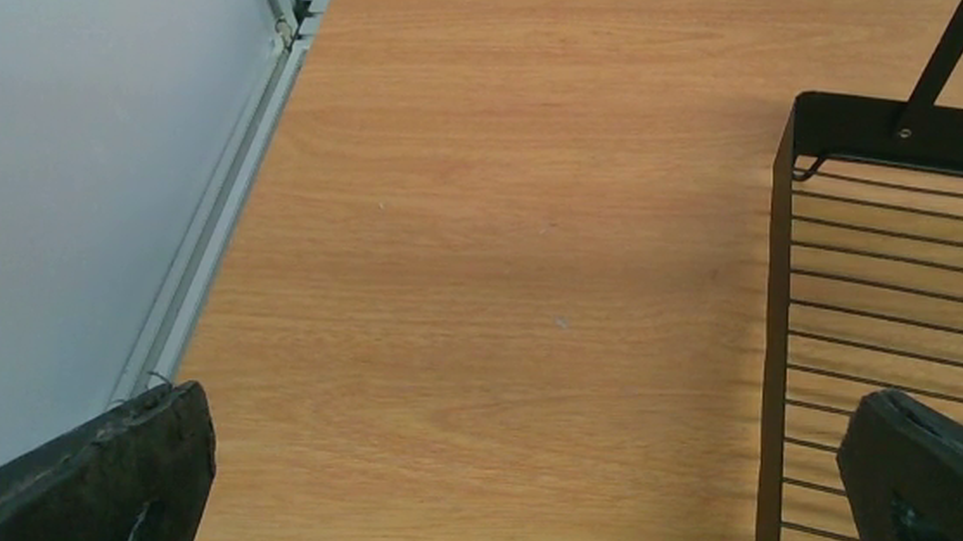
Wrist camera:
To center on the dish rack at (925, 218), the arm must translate right.
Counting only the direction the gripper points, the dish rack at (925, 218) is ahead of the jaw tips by 27.6 centimeters.
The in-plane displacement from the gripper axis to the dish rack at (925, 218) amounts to 22.9 centimeters right and 11.5 centimeters down.
